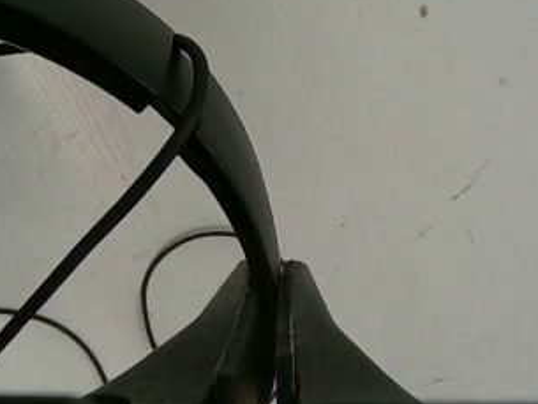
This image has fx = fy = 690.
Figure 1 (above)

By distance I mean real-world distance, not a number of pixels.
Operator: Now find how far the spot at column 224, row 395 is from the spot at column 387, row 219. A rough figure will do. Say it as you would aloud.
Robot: thirty-three centimetres
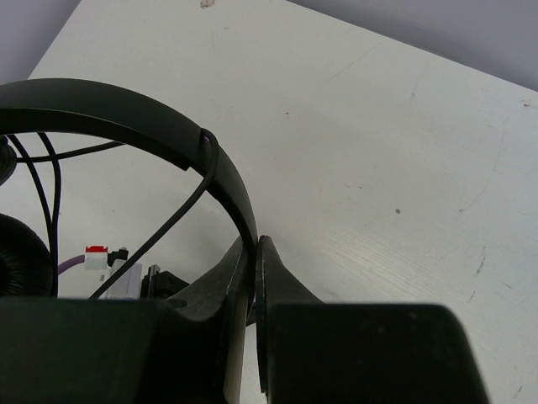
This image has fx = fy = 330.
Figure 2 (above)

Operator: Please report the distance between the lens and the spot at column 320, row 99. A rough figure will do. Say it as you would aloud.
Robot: forty-seven centimetres
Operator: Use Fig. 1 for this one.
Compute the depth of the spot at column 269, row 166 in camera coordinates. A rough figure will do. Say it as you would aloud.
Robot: thirty-five centimetres
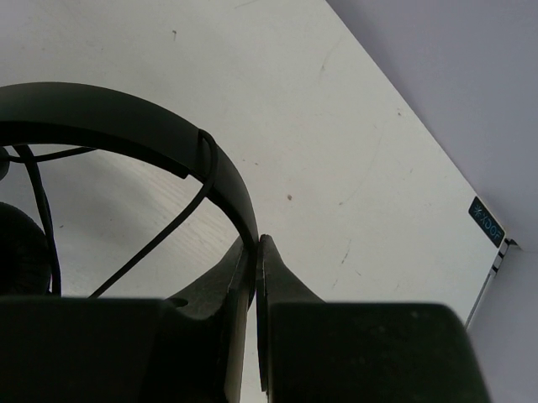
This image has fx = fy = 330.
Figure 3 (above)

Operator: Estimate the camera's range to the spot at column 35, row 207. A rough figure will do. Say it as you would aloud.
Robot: twenty-eight centimetres
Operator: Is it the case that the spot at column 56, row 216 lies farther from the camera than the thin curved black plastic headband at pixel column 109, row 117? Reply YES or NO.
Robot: YES
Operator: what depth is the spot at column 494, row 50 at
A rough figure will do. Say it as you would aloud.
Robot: thirty-four centimetres
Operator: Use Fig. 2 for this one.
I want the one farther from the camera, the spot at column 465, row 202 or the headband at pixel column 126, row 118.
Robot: the spot at column 465, row 202
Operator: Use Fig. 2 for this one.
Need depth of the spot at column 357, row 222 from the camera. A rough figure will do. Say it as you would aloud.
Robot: forty-three centimetres
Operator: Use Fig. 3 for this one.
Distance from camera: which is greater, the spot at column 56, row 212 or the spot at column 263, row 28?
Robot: the spot at column 263, row 28
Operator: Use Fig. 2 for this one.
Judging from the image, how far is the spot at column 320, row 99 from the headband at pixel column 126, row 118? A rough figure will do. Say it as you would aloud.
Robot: forty-two centimetres
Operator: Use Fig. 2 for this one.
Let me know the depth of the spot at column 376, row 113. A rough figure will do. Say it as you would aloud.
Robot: forty-five centimetres
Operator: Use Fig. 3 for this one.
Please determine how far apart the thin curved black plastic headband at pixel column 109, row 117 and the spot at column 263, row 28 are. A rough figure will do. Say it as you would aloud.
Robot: thirty-two centimetres
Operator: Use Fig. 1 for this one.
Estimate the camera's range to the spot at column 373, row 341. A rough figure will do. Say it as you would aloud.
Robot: forty-one centimetres
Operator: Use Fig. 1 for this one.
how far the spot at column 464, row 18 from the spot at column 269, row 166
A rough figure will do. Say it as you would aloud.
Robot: fourteen centimetres
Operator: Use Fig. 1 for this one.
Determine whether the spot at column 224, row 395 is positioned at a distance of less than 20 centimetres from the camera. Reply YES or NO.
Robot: YES
